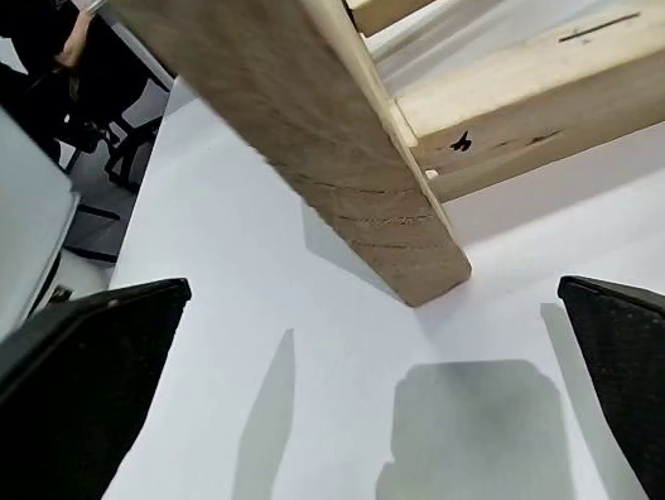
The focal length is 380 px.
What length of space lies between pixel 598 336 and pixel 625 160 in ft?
0.257

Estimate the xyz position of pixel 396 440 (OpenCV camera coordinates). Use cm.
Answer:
(1.9, 5.7, 11.1)

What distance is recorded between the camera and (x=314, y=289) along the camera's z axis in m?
0.163

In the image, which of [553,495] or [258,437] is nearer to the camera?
[553,495]

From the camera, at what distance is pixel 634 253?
106 millimetres

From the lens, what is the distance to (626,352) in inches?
2.73

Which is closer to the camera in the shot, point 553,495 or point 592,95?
point 553,495

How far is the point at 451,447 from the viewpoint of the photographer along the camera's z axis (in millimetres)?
103

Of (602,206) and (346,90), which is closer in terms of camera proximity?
(346,90)

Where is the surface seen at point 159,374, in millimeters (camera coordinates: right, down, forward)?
(-40, 29, 92)

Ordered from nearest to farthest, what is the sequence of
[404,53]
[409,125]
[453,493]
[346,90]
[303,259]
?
1. [346,90]
2. [453,493]
3. [409,125]
4. [303,259]
5. [404,53]

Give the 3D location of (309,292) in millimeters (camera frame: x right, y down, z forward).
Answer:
(-9, 18, 163)

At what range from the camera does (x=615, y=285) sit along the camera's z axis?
0.081 m

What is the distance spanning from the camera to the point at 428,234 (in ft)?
0.348

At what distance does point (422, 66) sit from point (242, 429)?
0.209m

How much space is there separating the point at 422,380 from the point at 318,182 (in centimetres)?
7.3

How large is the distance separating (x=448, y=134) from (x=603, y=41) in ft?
0.175

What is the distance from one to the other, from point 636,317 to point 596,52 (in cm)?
8.6

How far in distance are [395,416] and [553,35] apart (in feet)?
0.428

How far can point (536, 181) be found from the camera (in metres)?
0.137

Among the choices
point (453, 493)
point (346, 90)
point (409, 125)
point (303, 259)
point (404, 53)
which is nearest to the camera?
point (346, 90)

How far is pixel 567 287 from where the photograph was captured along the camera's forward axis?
0.088 meters

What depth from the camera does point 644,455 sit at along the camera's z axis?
0.205 ft
